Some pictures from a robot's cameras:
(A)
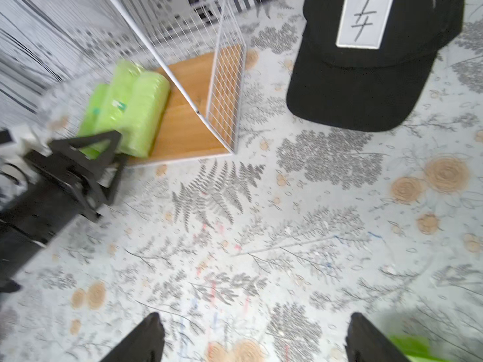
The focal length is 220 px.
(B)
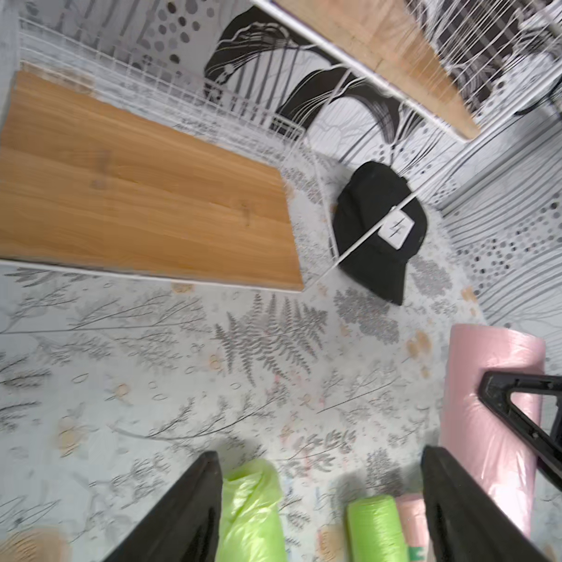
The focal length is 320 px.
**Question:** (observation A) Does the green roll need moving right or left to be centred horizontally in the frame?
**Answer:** right

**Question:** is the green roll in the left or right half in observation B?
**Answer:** right

